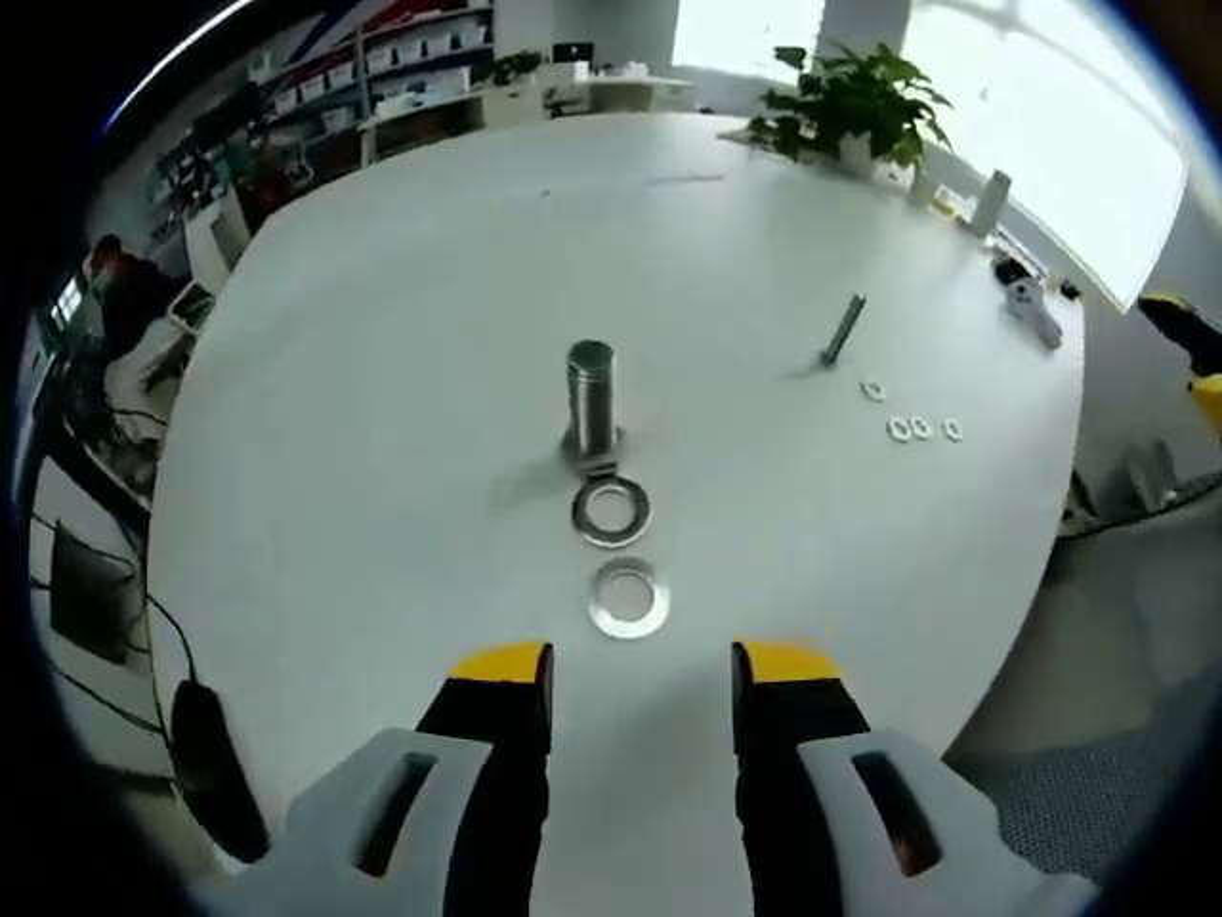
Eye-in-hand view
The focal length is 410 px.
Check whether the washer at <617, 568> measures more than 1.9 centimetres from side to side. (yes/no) Yes
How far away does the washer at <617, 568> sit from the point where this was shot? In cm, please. Approx. 17.4 centimetres
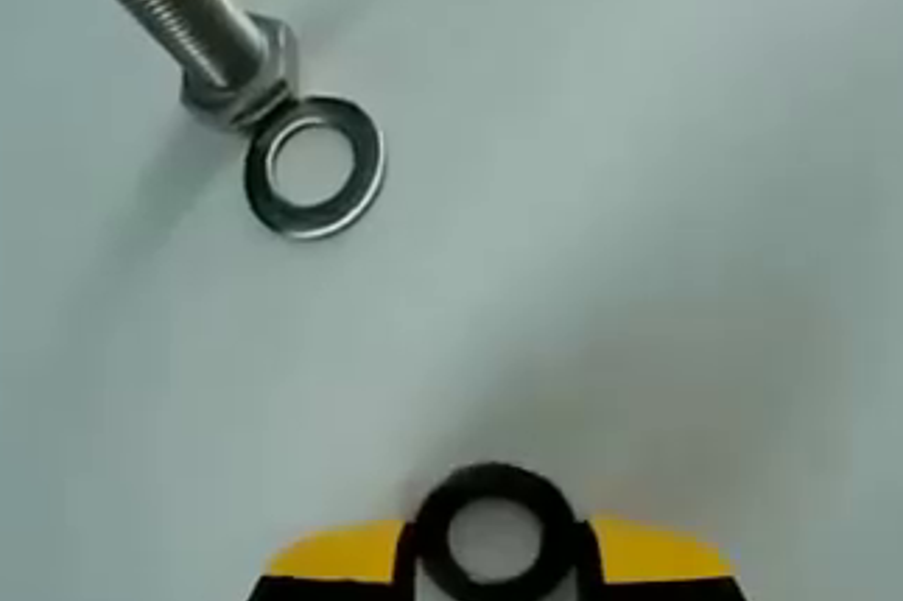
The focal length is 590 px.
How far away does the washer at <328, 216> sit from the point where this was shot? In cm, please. Approx. 13.6 centimetres
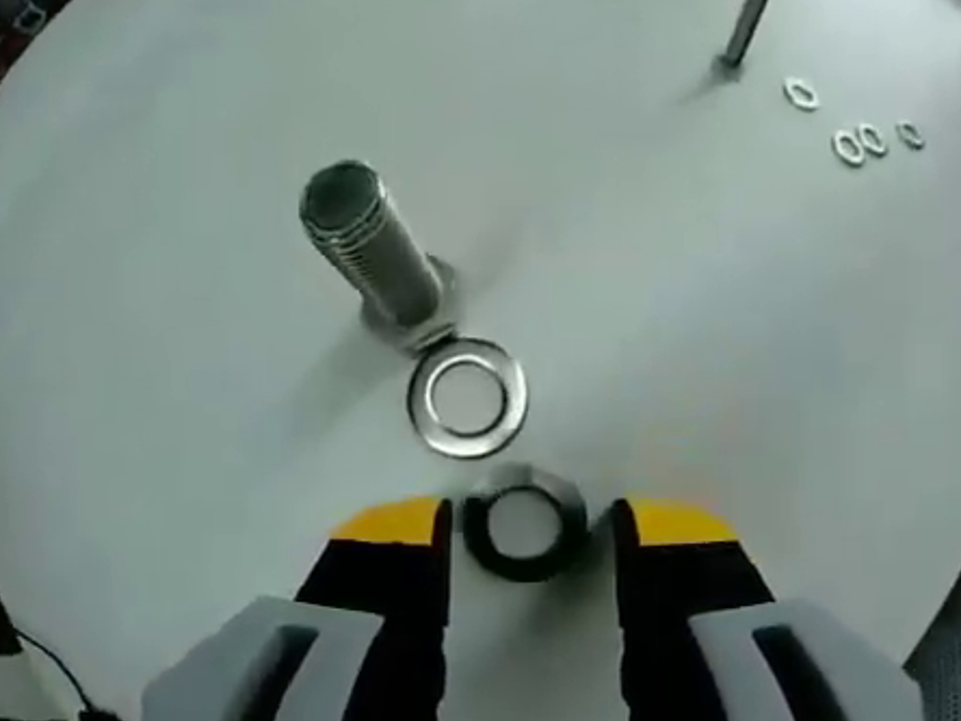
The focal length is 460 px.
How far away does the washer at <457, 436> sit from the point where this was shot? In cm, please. Approx. 13.1 centimetres
